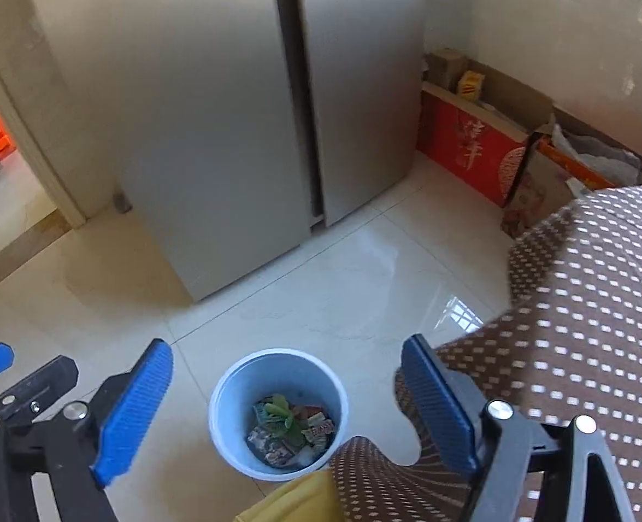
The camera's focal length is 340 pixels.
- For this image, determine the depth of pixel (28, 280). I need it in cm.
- 99.6 centimeters
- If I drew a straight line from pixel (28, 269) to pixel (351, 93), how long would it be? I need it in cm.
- 142.9 centimeters
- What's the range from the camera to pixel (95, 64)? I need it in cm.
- 36.9 centimeters
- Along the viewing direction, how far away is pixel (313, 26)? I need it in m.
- 0.558 meters
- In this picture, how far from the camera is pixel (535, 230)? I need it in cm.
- 28.0 centimeters
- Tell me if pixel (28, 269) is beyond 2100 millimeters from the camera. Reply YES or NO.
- NO
